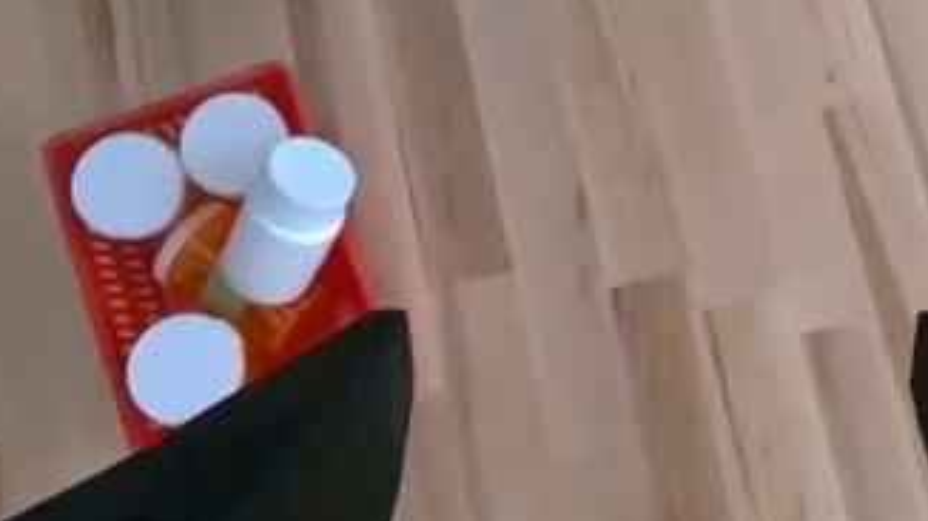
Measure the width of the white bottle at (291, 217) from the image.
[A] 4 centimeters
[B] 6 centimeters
A
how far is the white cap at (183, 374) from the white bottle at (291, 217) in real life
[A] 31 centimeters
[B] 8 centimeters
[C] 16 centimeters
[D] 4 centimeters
B
